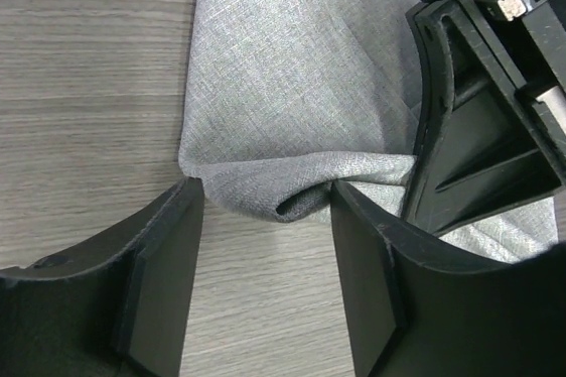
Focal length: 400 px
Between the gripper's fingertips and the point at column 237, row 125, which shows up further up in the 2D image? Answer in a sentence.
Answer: The point at column 237, row 125 is further up in the 2D image.
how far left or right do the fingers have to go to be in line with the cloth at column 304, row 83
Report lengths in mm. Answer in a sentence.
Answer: The TCP must translate sideways to align with the cloth, by 20 mm to the right.
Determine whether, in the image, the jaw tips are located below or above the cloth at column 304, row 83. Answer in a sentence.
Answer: In the image, the jaw tips are below the cloth at column 304, row 83.
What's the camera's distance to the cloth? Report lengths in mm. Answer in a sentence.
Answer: In camera coordinates, the cloth has a depth of 215 mm.
